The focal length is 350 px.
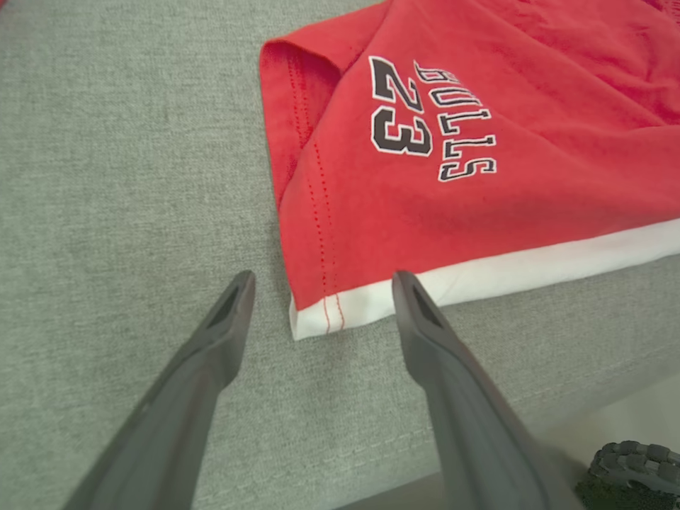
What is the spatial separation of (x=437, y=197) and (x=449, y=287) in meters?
0.034

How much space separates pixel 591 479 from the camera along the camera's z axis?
409 millimetres

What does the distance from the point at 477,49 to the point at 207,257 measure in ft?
0.528

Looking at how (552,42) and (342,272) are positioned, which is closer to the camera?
(342,272)

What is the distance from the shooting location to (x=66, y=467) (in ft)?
0.312

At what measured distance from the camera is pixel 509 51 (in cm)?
17.4

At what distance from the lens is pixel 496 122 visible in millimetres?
150

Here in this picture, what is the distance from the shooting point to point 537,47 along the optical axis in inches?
6.97

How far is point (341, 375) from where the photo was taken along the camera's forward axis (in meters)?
0.125

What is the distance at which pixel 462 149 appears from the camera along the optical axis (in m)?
0.142

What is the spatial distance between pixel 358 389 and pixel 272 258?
5.7cm

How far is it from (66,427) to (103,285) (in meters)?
0.043

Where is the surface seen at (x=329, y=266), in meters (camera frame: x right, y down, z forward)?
(-0.004, 0.004, 0.112)

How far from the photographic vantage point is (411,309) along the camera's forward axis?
8.7 centimetres

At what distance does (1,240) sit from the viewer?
9.5 centimetres

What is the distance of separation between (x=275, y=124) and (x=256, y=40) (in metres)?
0.042

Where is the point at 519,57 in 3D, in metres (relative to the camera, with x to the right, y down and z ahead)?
(0.092, -0.101, 0.175)

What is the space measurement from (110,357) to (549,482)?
0.368 feet

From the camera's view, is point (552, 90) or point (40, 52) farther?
point (552, 90)

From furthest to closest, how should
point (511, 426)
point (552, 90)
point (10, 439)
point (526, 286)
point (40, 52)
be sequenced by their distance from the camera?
point (552, 90)
point (526, 286)
point (40, 52)
point (10, 439)
point (511, 426)

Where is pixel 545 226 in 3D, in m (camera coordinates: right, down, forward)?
(0.087, -0.012, 0.151)

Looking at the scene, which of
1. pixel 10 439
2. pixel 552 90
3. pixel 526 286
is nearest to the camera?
pixel 10 439

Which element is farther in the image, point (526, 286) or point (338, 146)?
point (526, 286)
